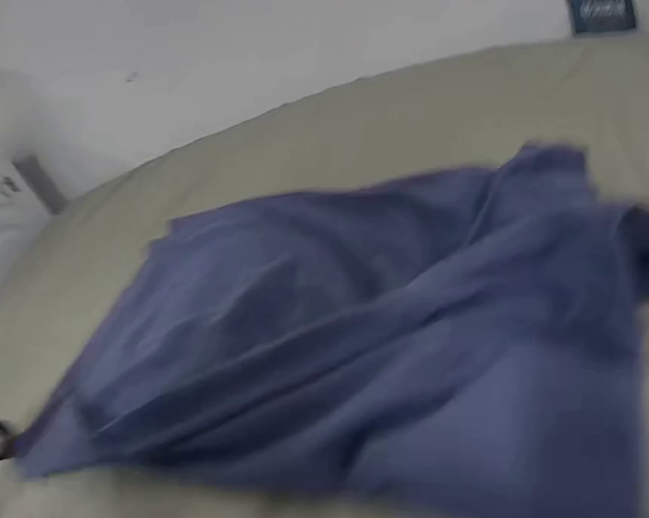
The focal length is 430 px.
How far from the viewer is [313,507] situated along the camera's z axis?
0.22 meters

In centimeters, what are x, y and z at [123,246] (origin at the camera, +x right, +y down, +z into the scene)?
(-35.2, -3.3, 71.1)

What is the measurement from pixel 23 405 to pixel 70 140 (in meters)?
1.25

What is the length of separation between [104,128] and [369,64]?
90.4cm

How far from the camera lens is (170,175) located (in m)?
0.97

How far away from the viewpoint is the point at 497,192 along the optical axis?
0.33 m

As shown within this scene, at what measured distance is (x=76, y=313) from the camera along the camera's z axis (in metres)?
0.59

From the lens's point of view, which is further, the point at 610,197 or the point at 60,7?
the point at 60,7

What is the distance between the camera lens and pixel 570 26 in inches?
33.98

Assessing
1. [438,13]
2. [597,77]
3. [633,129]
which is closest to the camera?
[633,129]

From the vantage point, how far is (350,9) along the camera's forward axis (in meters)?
0.98

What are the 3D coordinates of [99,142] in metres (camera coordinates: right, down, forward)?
(-0.789, -0.439, 1.381)

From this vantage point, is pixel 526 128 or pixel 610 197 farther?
pixel 526 128

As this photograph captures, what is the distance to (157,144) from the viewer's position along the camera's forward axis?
134.1cm

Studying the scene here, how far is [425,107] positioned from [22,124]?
1531mm

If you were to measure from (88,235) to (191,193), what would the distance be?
1.119ft

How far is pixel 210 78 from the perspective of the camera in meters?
1.17

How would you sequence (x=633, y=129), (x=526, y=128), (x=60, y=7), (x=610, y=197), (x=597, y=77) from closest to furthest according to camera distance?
(x=610, y=197) < (x=633, y=129) < (x=526, y=128) < (x=597, y=77) < (x=60, y=7)

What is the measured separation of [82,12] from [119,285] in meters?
1.05

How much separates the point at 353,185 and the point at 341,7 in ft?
2.37

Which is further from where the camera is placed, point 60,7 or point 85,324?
point 60,7

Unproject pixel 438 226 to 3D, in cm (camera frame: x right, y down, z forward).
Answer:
(9.3, -2.8, 34.5)

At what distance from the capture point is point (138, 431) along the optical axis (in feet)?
0.84
